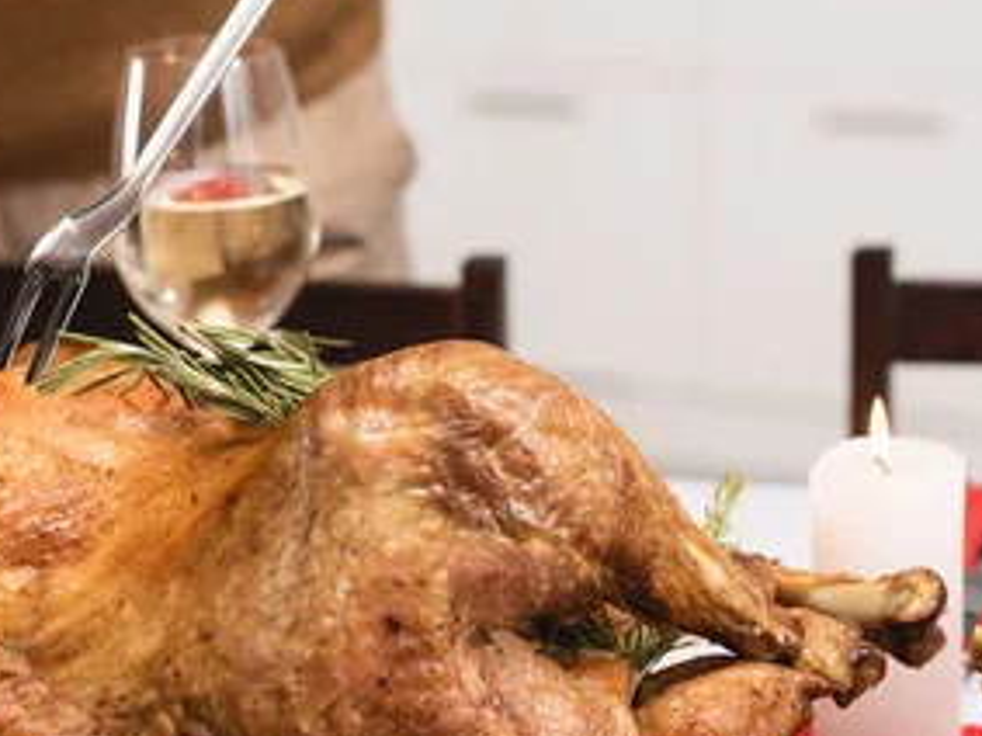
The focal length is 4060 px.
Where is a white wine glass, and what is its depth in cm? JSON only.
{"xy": [216, 192], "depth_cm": 158.3}
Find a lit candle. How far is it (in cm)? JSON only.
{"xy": [883, 539], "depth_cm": 138.6}
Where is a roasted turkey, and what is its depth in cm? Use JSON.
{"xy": [244, 637], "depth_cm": 123.9}
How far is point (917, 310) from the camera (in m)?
1.810
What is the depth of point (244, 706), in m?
1.240
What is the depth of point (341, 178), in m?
2.045
